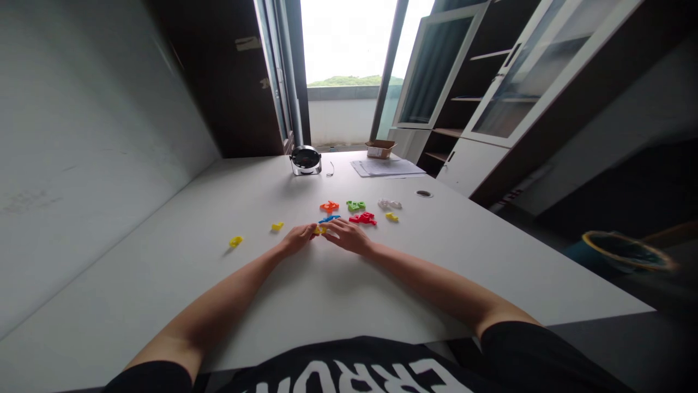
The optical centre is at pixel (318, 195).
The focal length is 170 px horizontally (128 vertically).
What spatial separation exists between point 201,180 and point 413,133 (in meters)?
2.10

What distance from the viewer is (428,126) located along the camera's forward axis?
1805 millimetres

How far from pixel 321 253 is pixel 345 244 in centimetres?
8.1

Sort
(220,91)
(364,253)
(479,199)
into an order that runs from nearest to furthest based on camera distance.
(364,253)
(220,91)
(479,199)

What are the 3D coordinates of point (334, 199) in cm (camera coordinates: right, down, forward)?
(6.3, 1.9, 67.4)

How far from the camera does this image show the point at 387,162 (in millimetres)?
989

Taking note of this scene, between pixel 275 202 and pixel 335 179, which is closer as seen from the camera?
pixel 275 202

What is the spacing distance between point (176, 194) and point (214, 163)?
47.9 cm

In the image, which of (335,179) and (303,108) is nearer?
(335,179)

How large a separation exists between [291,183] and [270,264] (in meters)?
0.52

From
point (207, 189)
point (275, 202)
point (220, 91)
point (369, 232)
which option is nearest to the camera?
point (369, 232)

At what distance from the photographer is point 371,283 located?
1.228 ft

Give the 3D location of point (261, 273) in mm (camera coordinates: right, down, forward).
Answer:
(-124, 223, 368)

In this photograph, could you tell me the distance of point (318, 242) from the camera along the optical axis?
1.613 ft

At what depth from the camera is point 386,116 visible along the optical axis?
2267 millimetres

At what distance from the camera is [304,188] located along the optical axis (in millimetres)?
779

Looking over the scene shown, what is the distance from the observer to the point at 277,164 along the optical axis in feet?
3.45

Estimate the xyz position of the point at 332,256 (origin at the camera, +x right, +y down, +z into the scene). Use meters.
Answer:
(0.036, 0.212, 0.444)

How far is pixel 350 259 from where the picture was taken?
433mm

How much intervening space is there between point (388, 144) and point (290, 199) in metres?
0.77

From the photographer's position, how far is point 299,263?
428mm

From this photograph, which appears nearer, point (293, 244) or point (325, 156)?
point (293, 244)

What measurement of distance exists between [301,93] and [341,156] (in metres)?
1.25
